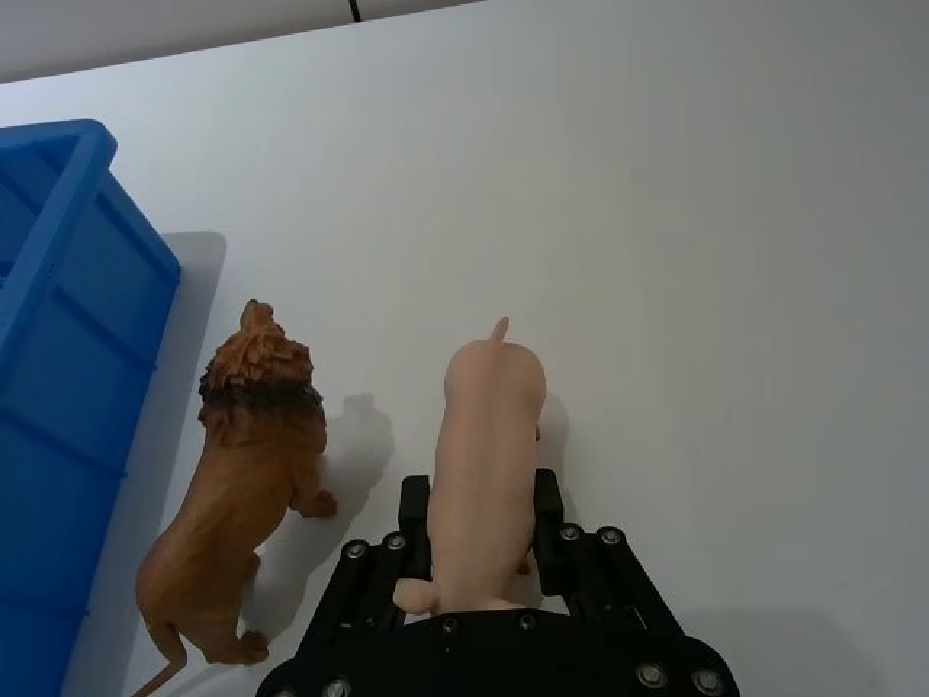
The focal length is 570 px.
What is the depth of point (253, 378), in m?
0.152
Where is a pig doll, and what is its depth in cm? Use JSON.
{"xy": [486, 437], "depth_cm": 15.8}
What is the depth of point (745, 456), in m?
0.188
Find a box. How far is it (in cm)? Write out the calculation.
Position in the image: (58, 145)
Endpoints: (90, 119), (90, 593)
Apparent size = 593 - 119 = 474 px
True size ≈ 17.3 cm
Distance = focal length × true size / apparent size = 570 × 17.3 / 474 = 20.8 cm
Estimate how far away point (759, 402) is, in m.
0.197
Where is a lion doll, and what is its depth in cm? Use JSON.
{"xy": [248, 481], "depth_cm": 15.2}
